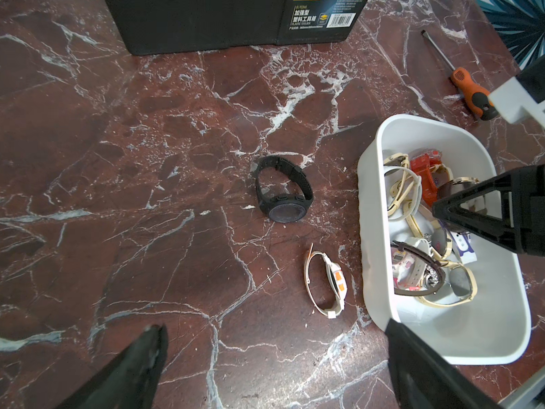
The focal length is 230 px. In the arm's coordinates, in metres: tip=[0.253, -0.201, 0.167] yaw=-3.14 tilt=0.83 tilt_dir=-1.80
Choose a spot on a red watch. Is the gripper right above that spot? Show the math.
Red watch: at (425, 173)
Where the gripper would land: (239, 306)
Error right in the image ≈ 0.225 m
Error up in the image ≈ 0.147 m
Image right, in the arm's axes = (cos(yaw), sin(yaw)) = (cos(-3.14), sin(-3.14)) = (-1.000, -0.002)
Image up, in the arm's axes = (-sin(yaw), cos(yaw)) = (0.002, -1.000)
Move = error right * image right + error up * image up = 0.225 * (-1.000, -0.002) + 0.147 * (0.002, -1.000) = (-0.225, -0.147) m
Target = tip + move = (0.253, -0.201) + (-0.225, -0.147) = (0.028, -0.348) m
Length of the move = sqrt((-0.225)^2 + (-0.147)^2) = 0.269 m
Lined up (within 0.02 m)? 0.269 >= 0.02, so no
